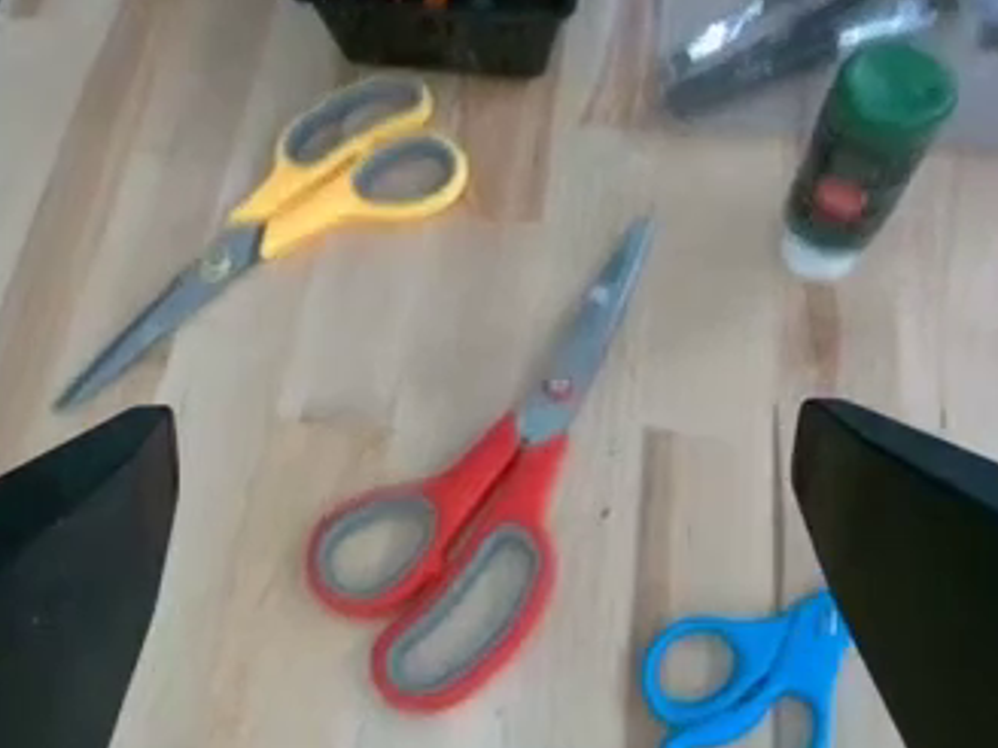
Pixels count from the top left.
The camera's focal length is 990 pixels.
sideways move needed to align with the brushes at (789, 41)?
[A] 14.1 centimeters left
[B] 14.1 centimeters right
[B]
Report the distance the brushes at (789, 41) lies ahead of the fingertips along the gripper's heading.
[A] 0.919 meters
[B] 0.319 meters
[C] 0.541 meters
[B]
